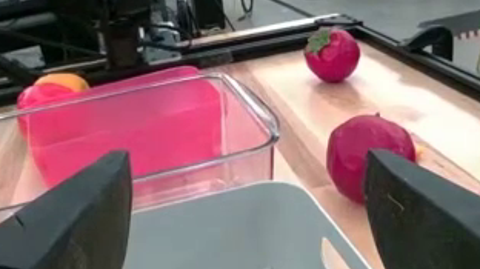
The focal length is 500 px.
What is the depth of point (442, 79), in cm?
59.1
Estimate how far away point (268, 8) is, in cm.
421.3
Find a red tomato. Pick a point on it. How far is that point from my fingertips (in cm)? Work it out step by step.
Where the fingertips would meet: pixel (248, 177), depth ≈ 10.9 cm
Red tomato: pixel (334, 48), depth ≈ 61.1 cm
Ahead = object depth − fingertip depth = 61.1 − 10.9 = 50.2 cm
Right of the fingertips ≈ 15.4 cm
Down from the fingertips ≈ -7.3 cm
Straight-line distance = √(ahead² + right² + down²) = √(50.2² + 15.4² + (-7.3)²) = 53.0 cm
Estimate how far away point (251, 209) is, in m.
0.293
